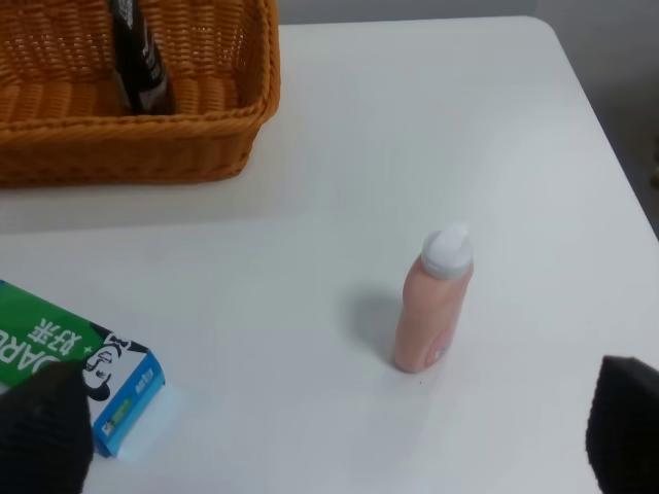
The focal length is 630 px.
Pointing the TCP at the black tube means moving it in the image up.
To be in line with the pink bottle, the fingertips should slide 61 mm right.
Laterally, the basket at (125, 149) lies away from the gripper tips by 145 mm left.
